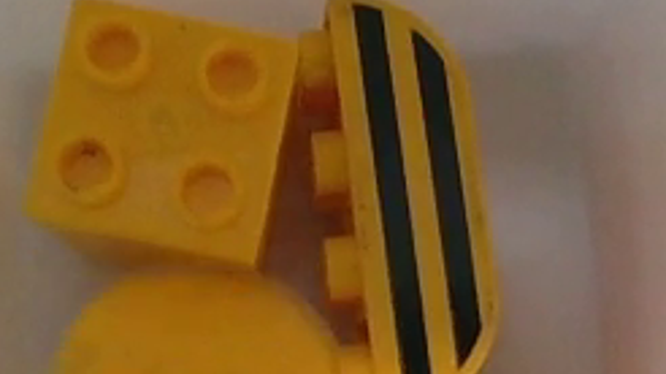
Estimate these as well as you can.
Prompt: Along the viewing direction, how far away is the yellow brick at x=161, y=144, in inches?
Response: 5.6 inches.

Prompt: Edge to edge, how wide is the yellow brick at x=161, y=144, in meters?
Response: 0.031 meters.

